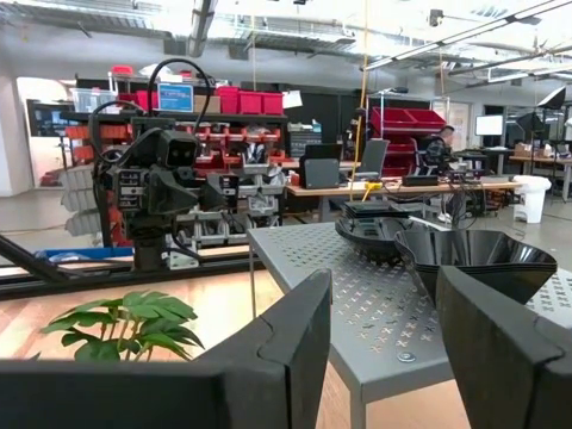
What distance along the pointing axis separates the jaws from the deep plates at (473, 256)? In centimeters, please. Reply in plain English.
The forward offset of the deep plates at (473, 256) from the gripper's fingertips along the gripper's pointing direction is 17.2cm.
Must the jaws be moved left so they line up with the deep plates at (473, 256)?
No
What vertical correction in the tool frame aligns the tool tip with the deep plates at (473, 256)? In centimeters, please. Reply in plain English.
The TCP, moving up or down in the end effector's frame to center on the deep plates at (473, 256), needs to go 7.7cm down.
